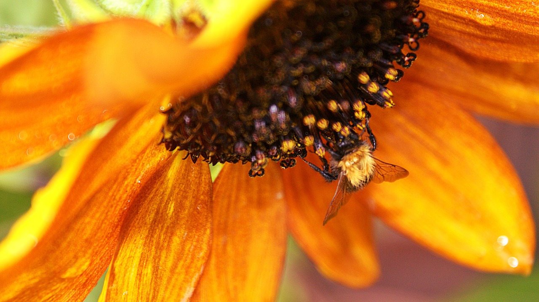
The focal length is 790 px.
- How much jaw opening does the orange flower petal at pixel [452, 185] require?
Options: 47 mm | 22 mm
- 22 mm
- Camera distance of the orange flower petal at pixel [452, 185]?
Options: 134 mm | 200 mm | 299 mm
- 134 mm
